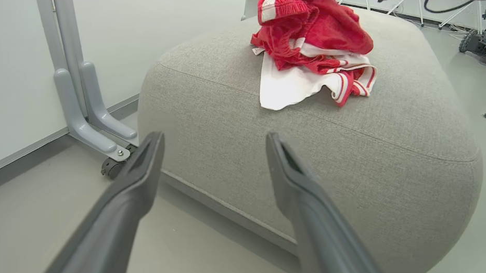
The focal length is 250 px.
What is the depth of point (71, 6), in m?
0.574
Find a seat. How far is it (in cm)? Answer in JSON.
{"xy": [343, 156], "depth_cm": 32.8}
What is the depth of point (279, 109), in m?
0.354
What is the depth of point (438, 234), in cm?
30.8
